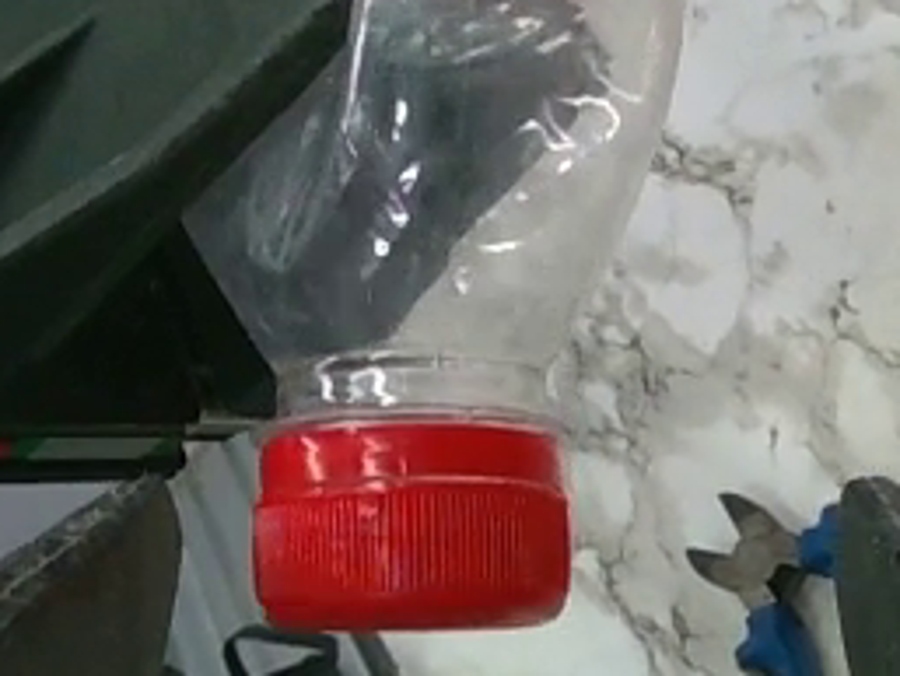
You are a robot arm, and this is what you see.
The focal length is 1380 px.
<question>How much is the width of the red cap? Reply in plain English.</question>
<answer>Roughly 2.0cm.</answer>
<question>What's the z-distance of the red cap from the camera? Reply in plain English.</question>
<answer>Somewhere near 13.3cm.</answer>
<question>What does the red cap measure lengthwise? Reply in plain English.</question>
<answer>Best guess, 3.2cm.</answer>
